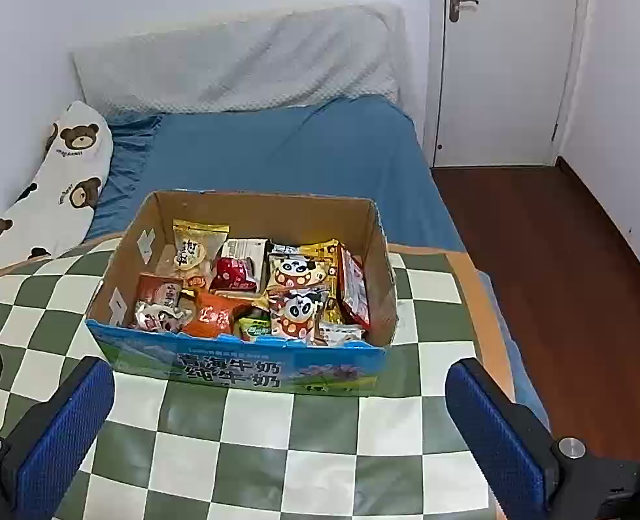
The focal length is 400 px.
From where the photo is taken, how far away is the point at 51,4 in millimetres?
1235

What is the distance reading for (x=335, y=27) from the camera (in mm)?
1520

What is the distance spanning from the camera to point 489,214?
1861 millimetres

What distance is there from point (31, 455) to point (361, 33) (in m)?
1.808

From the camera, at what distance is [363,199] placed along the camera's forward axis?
56.4 cm

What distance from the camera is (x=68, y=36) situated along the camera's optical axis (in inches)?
56.10

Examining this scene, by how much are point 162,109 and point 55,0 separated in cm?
79.1

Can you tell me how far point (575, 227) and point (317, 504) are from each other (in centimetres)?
196.8

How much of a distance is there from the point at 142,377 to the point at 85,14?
177.7cm

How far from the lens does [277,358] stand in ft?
1.326

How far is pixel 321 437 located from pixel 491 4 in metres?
1.910

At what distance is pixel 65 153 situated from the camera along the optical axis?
4.302 ft

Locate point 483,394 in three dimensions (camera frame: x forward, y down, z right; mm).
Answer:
(94, 35, 42)

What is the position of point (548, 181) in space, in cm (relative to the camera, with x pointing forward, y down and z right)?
(204.0, -43.5, 133.4)

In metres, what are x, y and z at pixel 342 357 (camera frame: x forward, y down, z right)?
(0.401, 0.098, 0.023)

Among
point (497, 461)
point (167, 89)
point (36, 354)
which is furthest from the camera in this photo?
point (167, 89)

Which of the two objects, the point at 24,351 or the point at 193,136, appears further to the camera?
the point at 193,136

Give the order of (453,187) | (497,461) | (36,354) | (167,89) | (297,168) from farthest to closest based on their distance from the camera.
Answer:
(453,187) → (167,89) → (297,168) → (36,354) → (497,461)

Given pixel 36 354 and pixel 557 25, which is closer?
pixel 36 354

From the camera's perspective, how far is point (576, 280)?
1550mm

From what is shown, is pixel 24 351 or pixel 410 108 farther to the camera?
pixel 410 108

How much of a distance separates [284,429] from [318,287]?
17.2 centimetres

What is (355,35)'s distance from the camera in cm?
154.3
